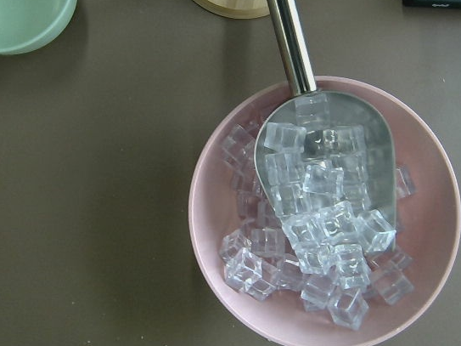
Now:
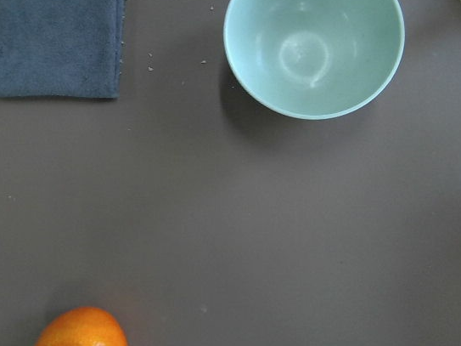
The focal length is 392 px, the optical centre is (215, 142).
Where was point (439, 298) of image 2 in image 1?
[117, 222]
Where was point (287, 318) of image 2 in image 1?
out of view
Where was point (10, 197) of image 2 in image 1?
out of view
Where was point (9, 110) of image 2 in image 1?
out of view
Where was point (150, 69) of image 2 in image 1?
out of view
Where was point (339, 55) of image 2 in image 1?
[52, 5]
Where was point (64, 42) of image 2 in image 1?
out of view
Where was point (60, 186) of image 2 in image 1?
out of view
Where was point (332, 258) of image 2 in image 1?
[30, 183]
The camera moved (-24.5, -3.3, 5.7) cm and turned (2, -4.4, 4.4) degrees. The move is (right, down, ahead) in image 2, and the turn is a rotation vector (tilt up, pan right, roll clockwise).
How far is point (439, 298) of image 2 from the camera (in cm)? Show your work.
In image 1: (117, 222)
Lens distortion: small
Without the rotation = (117, 222) rotated by (-2, 4.4, -4.4) degrees = (155, 241)
Parallax in x = 155 - 439 = -284 px
Pixels from centre = 155 - 215 = -60 px
Depth = (focal length * move right - pixels from centre * move ahead) / parallax = (392 * (-24.5) - (-60) * 5.7) / (-284) = (-9604 - (-342)) / (-284) = -9262 / (-284) = 32.6 cm
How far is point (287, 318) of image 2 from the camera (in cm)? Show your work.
In image 1: out of view, so can't triangulate
Estimated depth ≈ 33.3 cm
